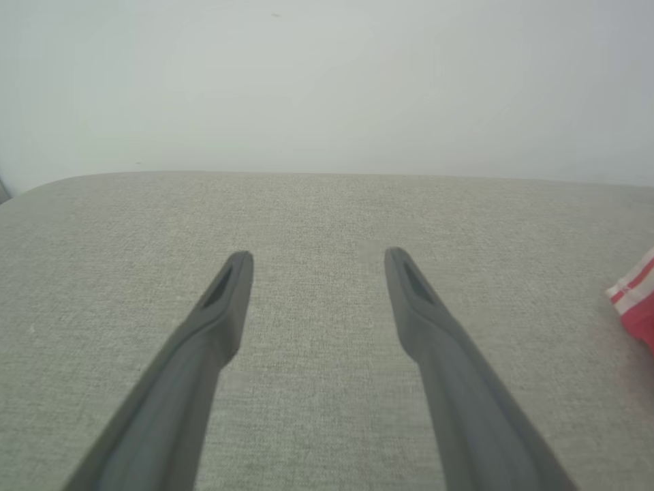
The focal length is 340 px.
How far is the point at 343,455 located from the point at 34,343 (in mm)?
187

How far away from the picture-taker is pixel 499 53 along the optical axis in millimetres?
469

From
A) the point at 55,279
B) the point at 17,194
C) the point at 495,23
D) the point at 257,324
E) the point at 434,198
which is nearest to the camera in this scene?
the point at 257,324

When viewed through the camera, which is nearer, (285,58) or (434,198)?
(434,198)

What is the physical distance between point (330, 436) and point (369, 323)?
0.067 metres

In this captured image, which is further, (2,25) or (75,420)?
(2,25)

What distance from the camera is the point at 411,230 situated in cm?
28.2

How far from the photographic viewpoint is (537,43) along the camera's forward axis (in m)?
0.460

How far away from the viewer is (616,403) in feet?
0.533

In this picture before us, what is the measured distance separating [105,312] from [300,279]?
0.410ft

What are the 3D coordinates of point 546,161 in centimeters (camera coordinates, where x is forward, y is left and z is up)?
(56.4, -38.3, 14.8)

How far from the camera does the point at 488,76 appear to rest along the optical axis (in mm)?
488

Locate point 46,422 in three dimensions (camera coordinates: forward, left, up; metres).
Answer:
(0.159, 0.135, -0.086)

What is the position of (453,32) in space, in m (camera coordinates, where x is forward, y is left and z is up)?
(0.456, -0.180, 0.305)

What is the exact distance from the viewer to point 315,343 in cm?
19.2

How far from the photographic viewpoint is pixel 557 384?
0.171 metres

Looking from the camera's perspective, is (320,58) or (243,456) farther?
(320,58)

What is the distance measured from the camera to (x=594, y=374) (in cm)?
17.5

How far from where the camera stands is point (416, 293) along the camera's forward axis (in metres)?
0.085

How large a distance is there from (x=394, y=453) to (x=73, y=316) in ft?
0.669

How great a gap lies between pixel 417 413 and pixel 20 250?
32.2 centimetres

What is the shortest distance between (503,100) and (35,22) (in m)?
0.717

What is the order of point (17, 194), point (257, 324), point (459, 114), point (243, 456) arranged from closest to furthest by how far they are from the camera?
point (243, 456)
point (257, 324)
point (459, 114)
point (17, 194)
